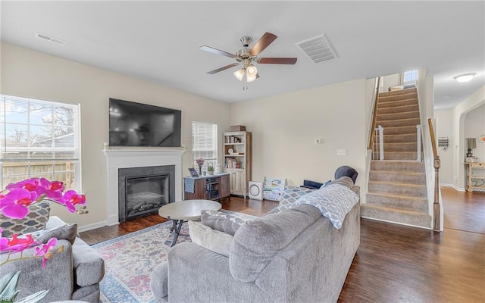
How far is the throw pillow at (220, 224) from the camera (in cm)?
151.0
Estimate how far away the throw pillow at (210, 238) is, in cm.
139.2
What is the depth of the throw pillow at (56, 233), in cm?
151.9
